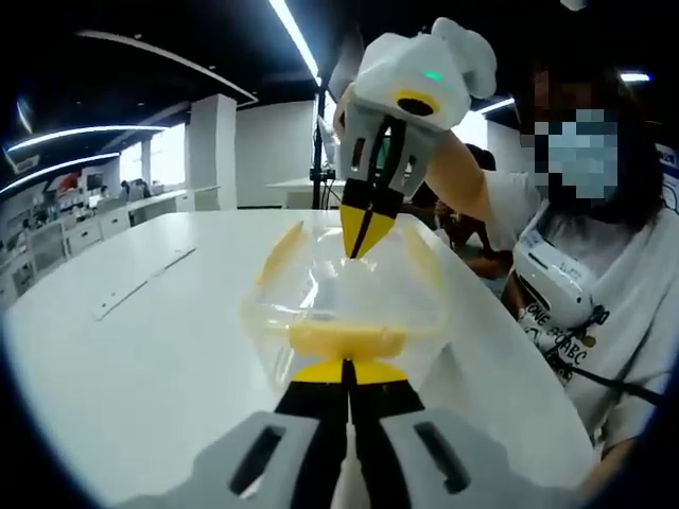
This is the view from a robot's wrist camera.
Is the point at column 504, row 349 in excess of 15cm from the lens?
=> Yep.
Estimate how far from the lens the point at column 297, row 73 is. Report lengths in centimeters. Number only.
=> 304.3
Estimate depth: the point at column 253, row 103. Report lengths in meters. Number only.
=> 3.902
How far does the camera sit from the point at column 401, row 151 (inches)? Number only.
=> 6.5
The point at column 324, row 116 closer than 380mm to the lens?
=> Nope.
